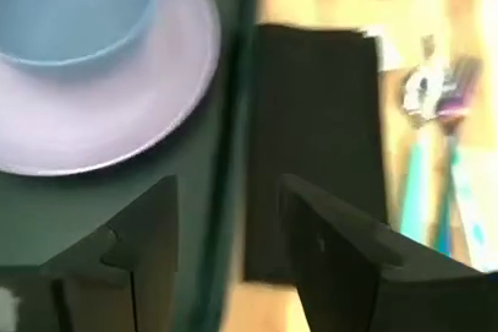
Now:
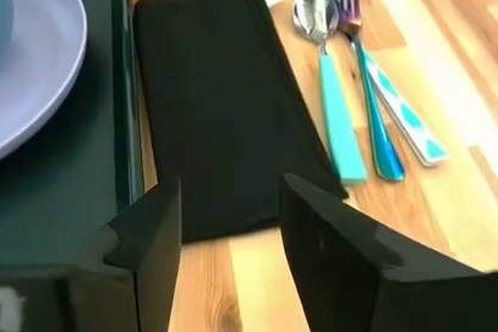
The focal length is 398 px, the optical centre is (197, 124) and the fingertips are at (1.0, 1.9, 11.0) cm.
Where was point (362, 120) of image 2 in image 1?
[433, 216]
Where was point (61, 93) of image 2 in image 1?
[174, 124]
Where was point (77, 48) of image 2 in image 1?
[200, 67]
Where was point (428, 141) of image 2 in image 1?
[485, 258]
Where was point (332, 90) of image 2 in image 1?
[415, 179]
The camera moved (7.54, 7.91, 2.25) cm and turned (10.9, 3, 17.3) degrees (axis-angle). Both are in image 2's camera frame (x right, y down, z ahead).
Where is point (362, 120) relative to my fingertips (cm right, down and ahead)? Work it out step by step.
In image 1: (433, 216)
Lens distortion: small
With the camera's turn undone = (433, 216) rotated by (-10.9, -3, -17.3) degrees = (444, 220)
Parallax in y = 220 - 120 = 100 px
Pixels from centre = 220 - 124 = 96 px
Depth = (focal length * move down - pixels from centre * move ahead) / parallax = (398 * 7.91 - 96 * 2.25) / 100 = (3148.18 - 216) / 100 = 2932.18 / 100 = 29.3 cm
Right of the camera ~ 12.3 cm
Down from the camera ~ -0.3 cm
Offset = (right, down, depth) - fingertips = (12.3, -0.3, 29.3) - (1.0, 1.9, 11.0) = (11.3, -2.2, 18.3) cm
Is that point where the fingertips would close? no
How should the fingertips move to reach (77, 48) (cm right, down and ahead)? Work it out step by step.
In image 1: (200, 67)
Lens distortion: small
With the camera's turn undone = (200, 67) rotated by (-10.9, -3, -17.3) degrees = (174, 147)
Parallax in y = 147 - 48 = 99 px
Pixels from centre = 147 - 124 = 23 px
Depth = (focal length * move down - pixels from centre * move ahead) / parallax = (398 * 7.91 - 23 * 2.25) / 99 = (3148.18 - 51.75) / 99 = 3096.43 / 99 = 31.3 cm
Right of the camera = (x - centre x) * depth / focal length = (77 - 197) * 31.3 / 398 = -9.4 cm
Down from the camera = (y - centre y) * depth / focal length = (48 - 124) * 31.3 / 398 = -6.0 cm
Offset = (right, down, depth) - fingertips = (-9.4, -6.0, 31.3) - (1.0, 1.9, 11.0) = (-10.4, -7.9, 20.3) cm
Is that point where the fingertips would close? no
